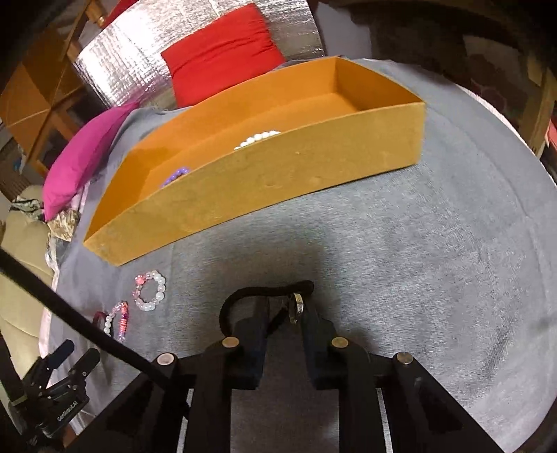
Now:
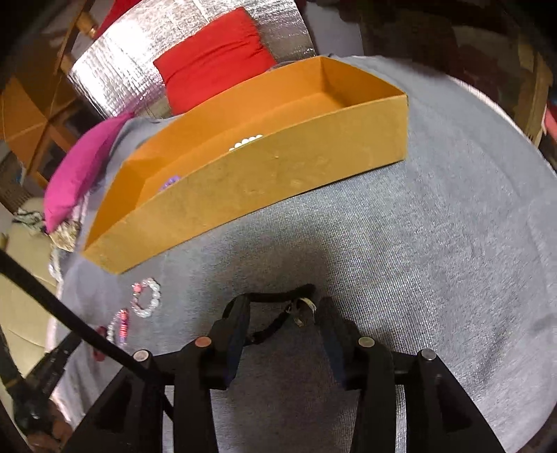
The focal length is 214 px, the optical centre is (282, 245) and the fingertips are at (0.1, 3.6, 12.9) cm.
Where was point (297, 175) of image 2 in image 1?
[315, 172]
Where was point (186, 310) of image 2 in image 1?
[193, 305]
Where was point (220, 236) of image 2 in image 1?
[232, 229]
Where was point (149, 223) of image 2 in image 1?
[155, 215]
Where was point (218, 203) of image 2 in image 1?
[231, 197]
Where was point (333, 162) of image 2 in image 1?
[350, 163]
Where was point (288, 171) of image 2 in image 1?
[306, 168]
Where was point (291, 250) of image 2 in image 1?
[306, 247]
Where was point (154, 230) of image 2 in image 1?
[160, 222]
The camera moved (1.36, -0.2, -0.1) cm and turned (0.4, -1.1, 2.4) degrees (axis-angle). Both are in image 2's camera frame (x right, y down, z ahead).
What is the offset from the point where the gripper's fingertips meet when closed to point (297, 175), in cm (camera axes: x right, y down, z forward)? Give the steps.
Same point in image 1: (315, 172)
Lens distortion: small
With the camera's turn undone = (315, 172) rotated by (-0.4, 1.1, -2.4) degrees = (316, 172)
Shift in x = 316 − 297 = 19 px
Pixels from centre = 316 − 282 = 34 px
Depth = (focal length × move right − pixels from centre × move ahead) / shift = (214 × 1.36 − 34 × (-0.1)) / 19 = (291.04 − (-3.4)) / 19 = 294.44 / 19 = 15.5 cm
Right of the camera ≈ 1.2 cm
Down from the camera ≈ -5.3 cm
From the fingertips = (right, down, depth) − fingertips = (1.2, -5.3, 15.5) − (0.1, 3.6, 12.9) = (1.1, -8.9, 2.6) cm
Between the fingers? no
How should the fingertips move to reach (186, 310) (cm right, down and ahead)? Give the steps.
Same point in image 1: (193, 305)
Lens distortion: too large to triangulate
Depth by eye ≈ 15.8 cm
Right of the camera ≈ -7.9 cm
Down from the camera ≈ 5.3 cm
From the fingertips = (right, down, depth) − fingertips = (-7.9, 5.3, 15.8) − (0.1, 3.6, 12.9) = (-8.0, 1.7, 2.9) cm
Between the fingers? no
